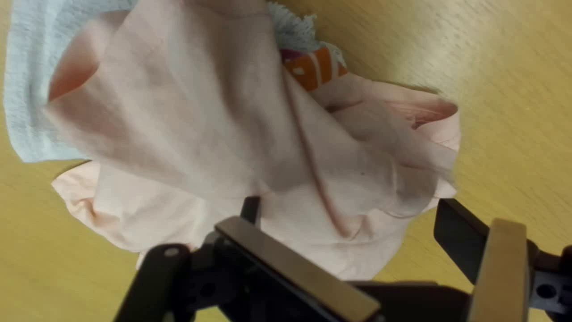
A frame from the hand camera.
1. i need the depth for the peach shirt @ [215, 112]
About 15.6 cm
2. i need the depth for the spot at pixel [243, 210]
About 14.3 cm
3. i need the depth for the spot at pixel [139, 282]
About 8.9 cm
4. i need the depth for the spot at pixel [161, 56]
About 15.5 cm
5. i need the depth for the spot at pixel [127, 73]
About 15.6 cm
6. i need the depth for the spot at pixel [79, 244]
About 35.7 cm
